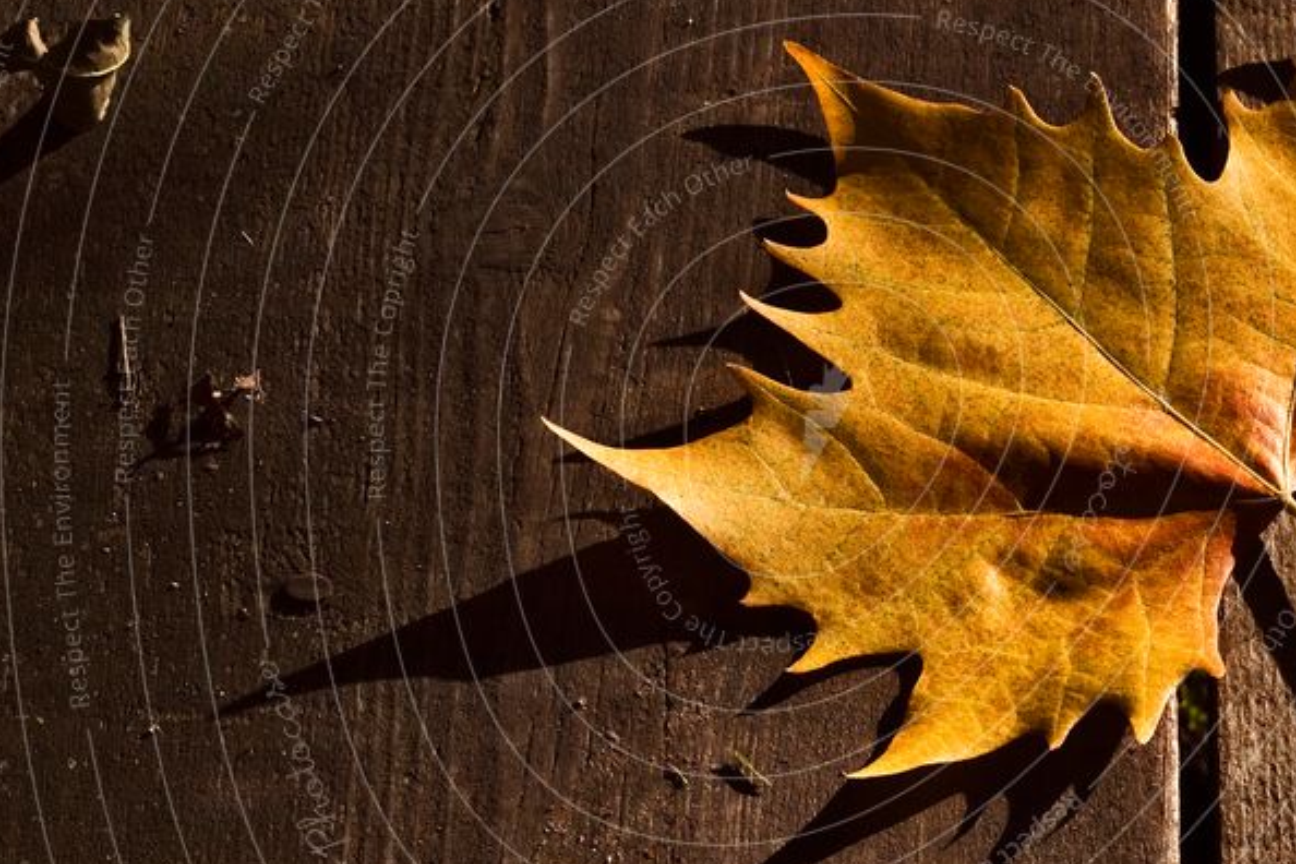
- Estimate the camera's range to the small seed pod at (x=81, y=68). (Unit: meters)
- The z-distance from the camera to the small seed pod at (x=81, y=68) is 0.328 m.
